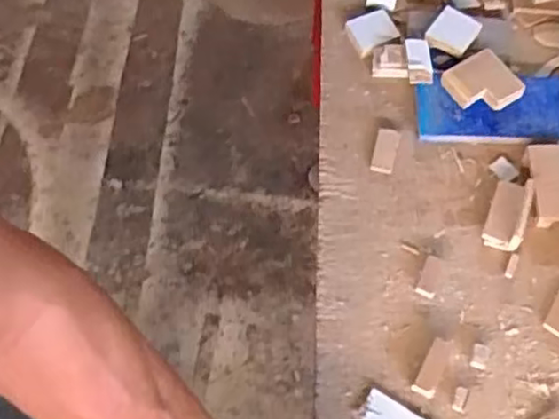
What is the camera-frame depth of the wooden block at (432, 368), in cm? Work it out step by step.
Edge pixels: (447, 340), (422, 396)
Actual size parallel to the image plane: about 5.3 cm
Apparent size = sqrt((447 - 422)^2 + (396 - 340)^2) = 61 px
Focal length: about 670 px
Depth = focal length * actual size / apparent size = 670 * 5.3 / 61 = 58.2 cm
